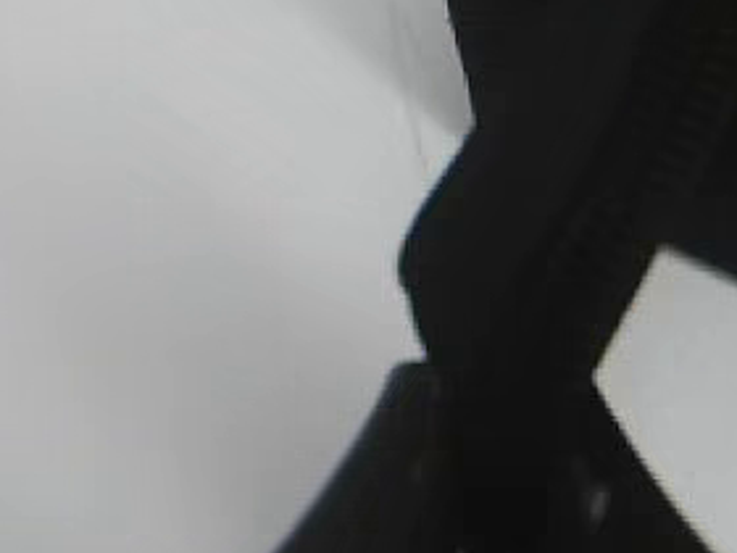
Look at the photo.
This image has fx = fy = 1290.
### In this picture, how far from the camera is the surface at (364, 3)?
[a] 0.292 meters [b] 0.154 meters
a

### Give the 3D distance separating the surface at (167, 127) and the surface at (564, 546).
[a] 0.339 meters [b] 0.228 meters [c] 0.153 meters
b

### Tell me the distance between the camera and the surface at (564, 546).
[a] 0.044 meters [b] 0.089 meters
b

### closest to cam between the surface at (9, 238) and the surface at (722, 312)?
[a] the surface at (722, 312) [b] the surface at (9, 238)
a

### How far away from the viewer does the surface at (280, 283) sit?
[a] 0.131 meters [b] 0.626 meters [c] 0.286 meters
c

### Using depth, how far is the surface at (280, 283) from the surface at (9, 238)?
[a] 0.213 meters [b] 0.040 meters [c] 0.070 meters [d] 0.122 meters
c

